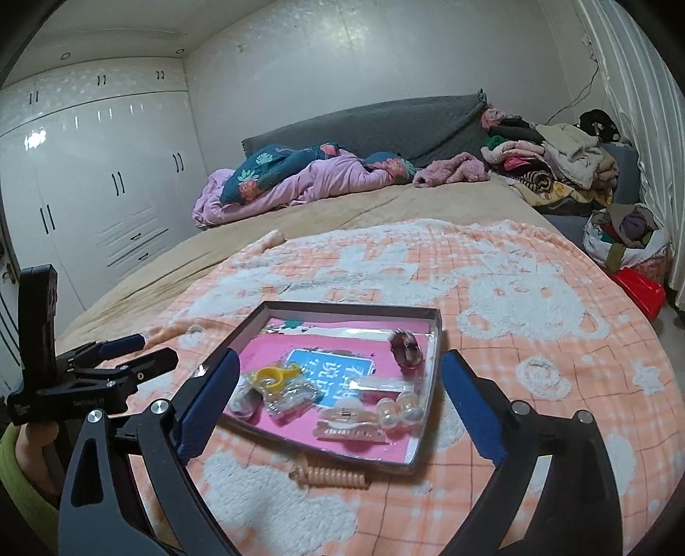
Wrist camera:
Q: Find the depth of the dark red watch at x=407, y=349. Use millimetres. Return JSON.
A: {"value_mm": 299}
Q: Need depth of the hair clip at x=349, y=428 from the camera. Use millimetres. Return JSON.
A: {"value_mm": 215}
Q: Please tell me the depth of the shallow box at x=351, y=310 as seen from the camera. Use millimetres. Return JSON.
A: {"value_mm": 405}
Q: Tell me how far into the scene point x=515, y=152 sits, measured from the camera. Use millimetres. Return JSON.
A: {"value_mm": 1128}
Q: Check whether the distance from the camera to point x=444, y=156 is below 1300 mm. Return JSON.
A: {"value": false}
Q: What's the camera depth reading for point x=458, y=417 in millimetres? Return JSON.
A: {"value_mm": 225}
